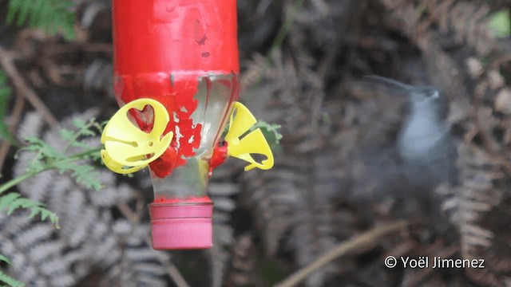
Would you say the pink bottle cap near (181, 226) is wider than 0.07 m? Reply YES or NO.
NO
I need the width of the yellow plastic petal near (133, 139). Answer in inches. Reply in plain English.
For the yellow plastic petal near (133, 139), the width is 1.6 in.
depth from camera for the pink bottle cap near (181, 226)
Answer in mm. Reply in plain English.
The pink bottle cap near (181, 226) lies at roughly 579 mm from the camera.
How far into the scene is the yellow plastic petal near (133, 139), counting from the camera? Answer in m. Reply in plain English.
From where the picture was taken, the yellow plastic petal near (133, 139) is about 0.580 m away.
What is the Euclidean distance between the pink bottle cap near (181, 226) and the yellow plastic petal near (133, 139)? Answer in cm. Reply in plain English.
As the crow flies, the pink bottle cap near (181, 226) to the yellow plastic petal near (133, 139) is 4.9 cm.
